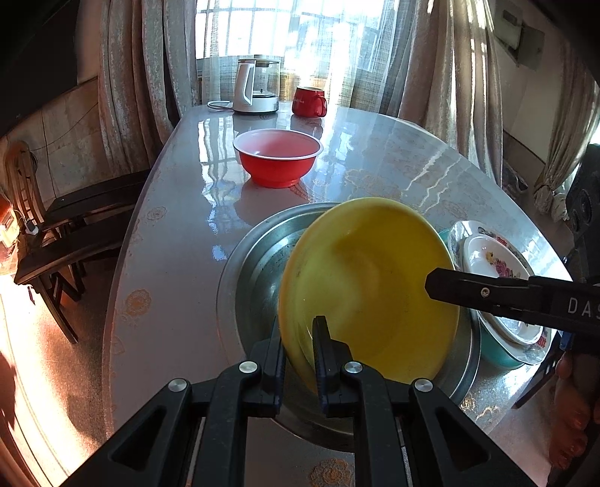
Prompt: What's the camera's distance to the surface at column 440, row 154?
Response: 57.0 cm

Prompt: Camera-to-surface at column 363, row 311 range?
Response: 14.3 cm

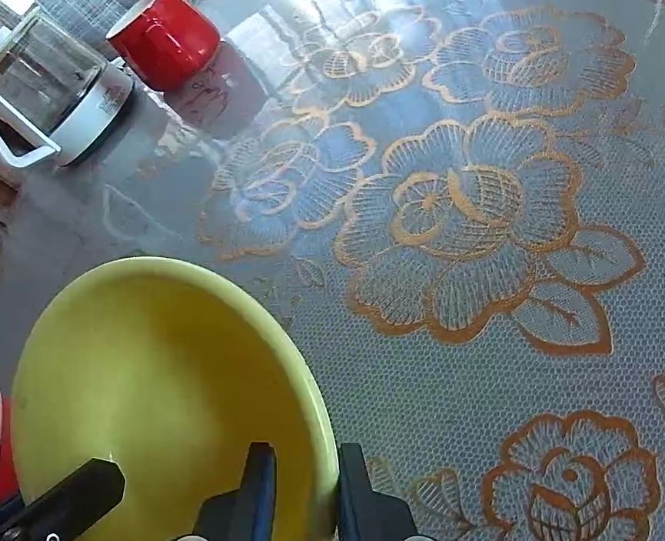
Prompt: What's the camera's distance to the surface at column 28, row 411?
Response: 13.4 cm

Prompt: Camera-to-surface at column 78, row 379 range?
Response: 14.4 cm

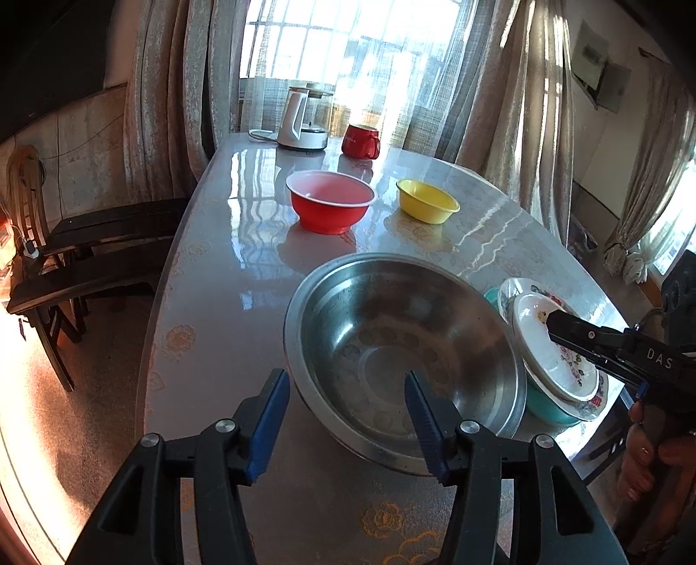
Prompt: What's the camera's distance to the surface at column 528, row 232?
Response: 58.2 cm

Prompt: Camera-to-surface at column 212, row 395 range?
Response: 16.4 cm

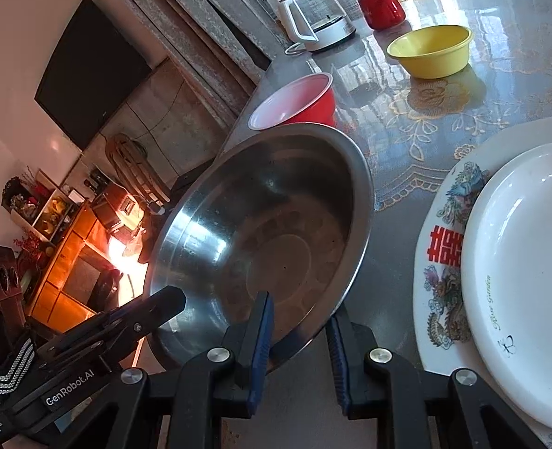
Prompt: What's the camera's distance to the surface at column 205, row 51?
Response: 102.4 cm

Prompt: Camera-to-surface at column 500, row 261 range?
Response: 11.0 cm

